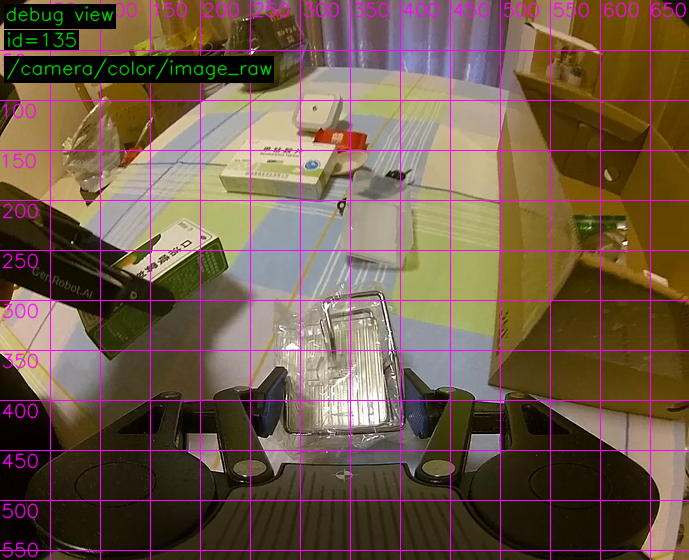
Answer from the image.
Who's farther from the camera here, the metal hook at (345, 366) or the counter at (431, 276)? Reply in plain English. The counter lies farther out.
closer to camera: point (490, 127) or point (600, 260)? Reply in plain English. Closer: point (600, 260)
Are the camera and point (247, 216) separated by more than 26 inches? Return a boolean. False
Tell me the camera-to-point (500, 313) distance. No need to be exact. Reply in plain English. The depth is 9 inches.
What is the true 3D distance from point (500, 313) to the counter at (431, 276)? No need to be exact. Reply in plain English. Around 3 inches, point to point.
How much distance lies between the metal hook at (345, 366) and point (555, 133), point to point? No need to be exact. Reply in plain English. 16 inches
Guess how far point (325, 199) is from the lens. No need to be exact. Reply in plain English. I'd estimate 13 inches.
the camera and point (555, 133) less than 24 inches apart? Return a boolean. True
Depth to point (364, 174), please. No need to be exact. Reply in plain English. Around 13 inches.
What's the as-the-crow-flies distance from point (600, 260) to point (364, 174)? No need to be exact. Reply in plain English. approx 10 inches
